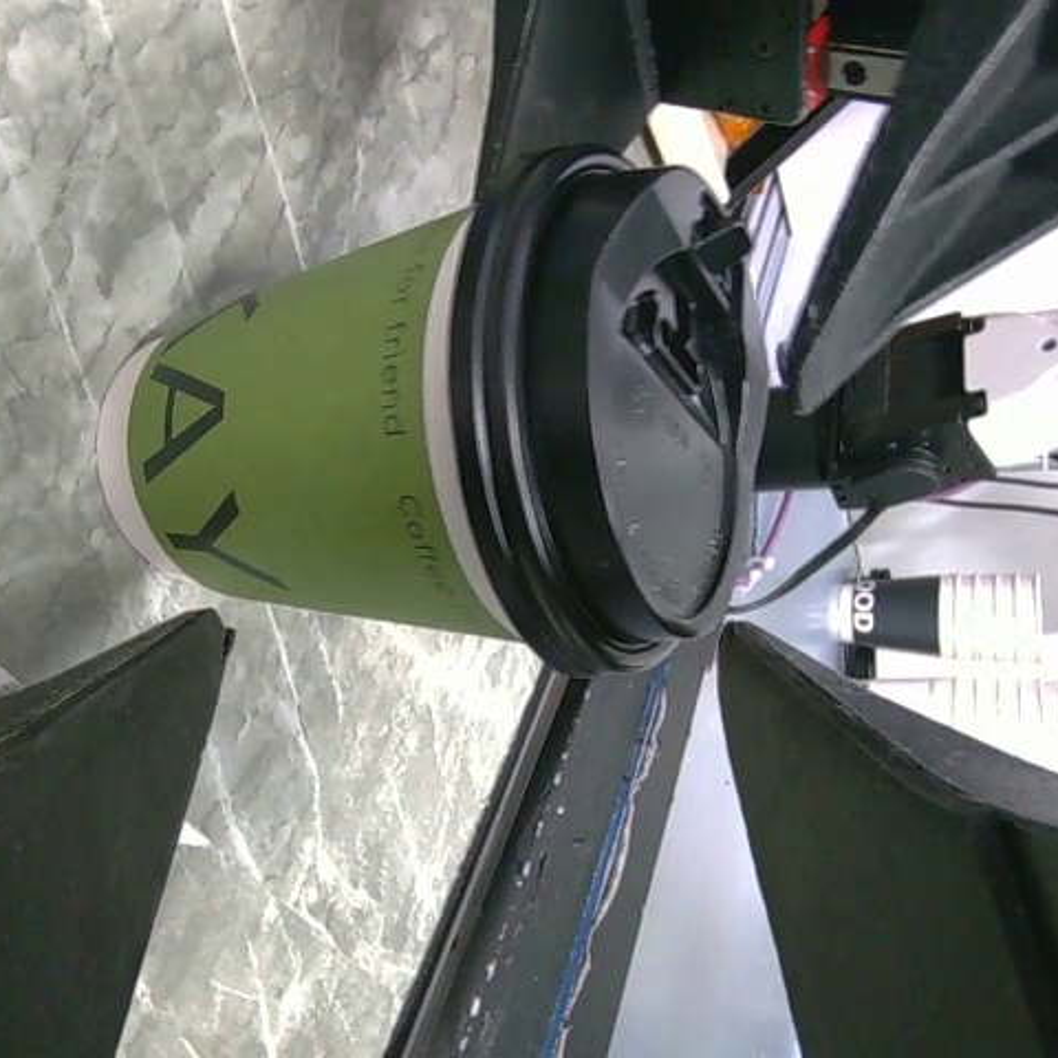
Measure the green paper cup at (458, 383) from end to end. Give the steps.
True size ≈ 10.8 cm
Opposite edges: (194, 324), (734, 445)
Size in the image = √((734 − 194)² + (445 − 324)²) = 553 px
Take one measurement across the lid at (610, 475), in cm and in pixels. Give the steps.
True size ≈ 8.1 cm
Opposite edges: (610, 155), (610, 668)
Size in the image = 668 − 155 = 513 px
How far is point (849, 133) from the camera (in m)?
0.66
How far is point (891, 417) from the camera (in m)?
0.44
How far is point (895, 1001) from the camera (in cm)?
8.2
